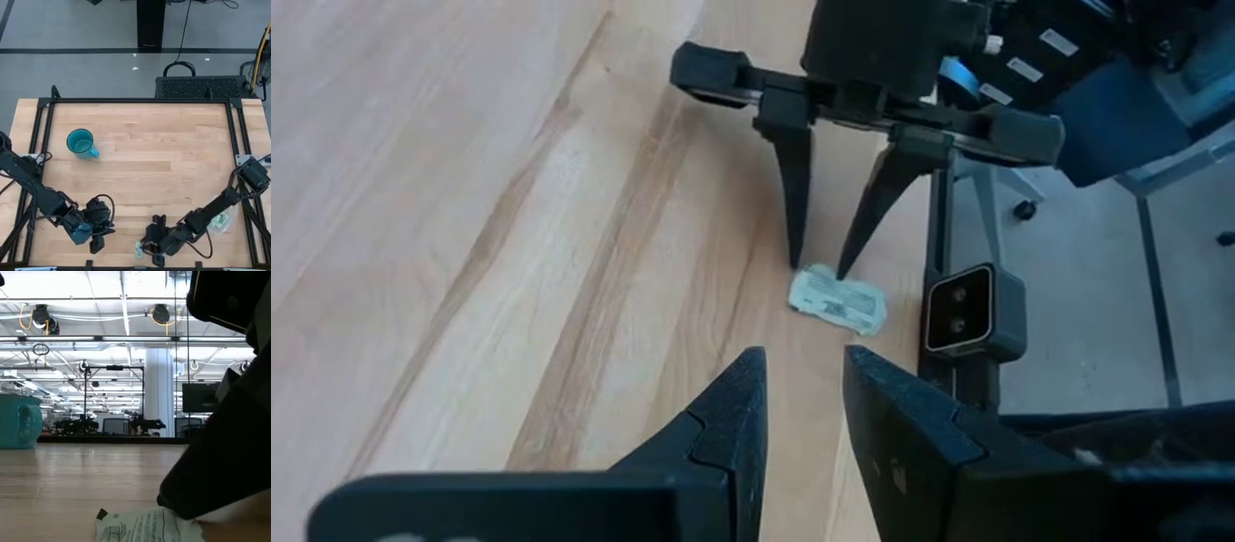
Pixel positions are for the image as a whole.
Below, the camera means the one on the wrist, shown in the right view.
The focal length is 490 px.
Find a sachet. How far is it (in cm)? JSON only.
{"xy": [840, 302], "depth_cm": 26.5}
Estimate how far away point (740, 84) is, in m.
0.239
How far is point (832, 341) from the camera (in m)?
0.255
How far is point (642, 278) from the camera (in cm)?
22.9
